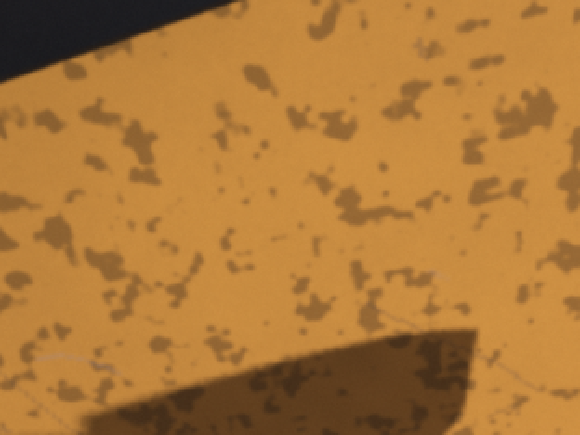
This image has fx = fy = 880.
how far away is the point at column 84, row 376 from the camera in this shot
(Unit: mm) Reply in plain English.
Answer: The range from the camera to the point at column 84, row 376 is 121 millimeters.
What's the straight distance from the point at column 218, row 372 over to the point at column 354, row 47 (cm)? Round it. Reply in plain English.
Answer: The vector from the point at column 218, row 372 to the point at column 354, row 47 has a length of 5 centimeters.
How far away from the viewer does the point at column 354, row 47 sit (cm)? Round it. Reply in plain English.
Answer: The camera sees the point at column 354, row 47 at a depth of 10 centimeters.
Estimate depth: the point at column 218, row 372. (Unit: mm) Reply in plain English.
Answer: The point at column 218, row 372 lies at roughly 122 millimeters from the camera.
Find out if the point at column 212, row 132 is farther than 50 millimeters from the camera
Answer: yes
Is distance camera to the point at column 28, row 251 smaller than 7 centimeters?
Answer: no
